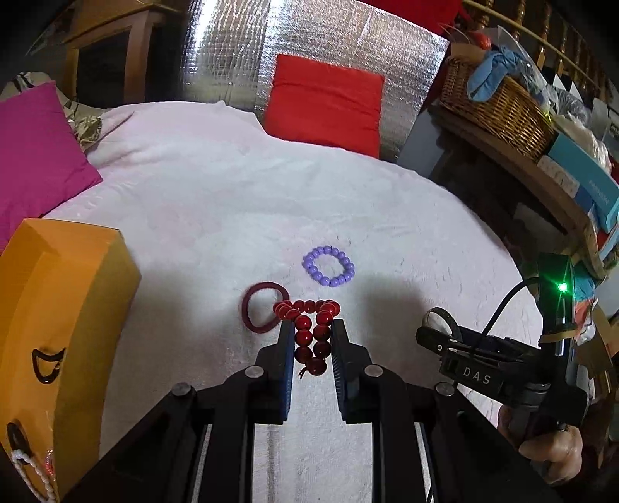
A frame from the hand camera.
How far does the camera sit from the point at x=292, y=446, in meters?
The depth is 0.140 meters.
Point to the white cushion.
I don't see any white cushion in this image.
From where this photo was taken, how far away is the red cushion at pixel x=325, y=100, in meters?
0.643 meters, roughly.
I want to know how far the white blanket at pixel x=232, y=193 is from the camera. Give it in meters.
I'd say 0.328 meters.
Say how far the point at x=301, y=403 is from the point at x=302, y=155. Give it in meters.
Just about 0.482 meters.
